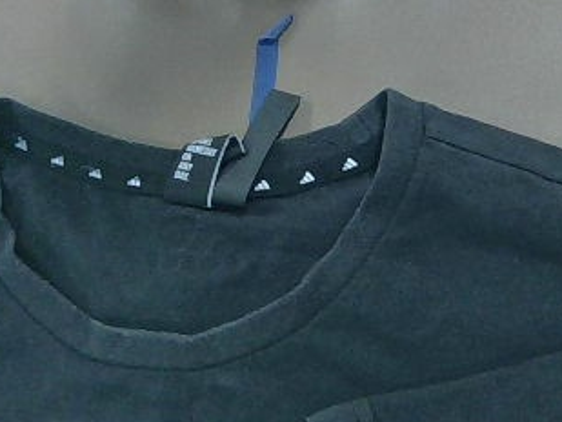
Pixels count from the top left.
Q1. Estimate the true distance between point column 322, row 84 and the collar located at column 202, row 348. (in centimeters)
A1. The distance is about 12.6cm.

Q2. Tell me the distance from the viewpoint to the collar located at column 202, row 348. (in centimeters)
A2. It's 34.6cm away.

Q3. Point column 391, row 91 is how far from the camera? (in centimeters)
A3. The camera is 35.0cm from point column 391, row 91.

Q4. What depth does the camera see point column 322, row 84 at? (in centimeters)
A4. It's about 37.2cm away.

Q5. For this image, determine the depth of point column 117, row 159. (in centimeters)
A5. Somewhere near 37.9cm.

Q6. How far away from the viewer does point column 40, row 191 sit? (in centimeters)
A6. The depth is 38.4cm.

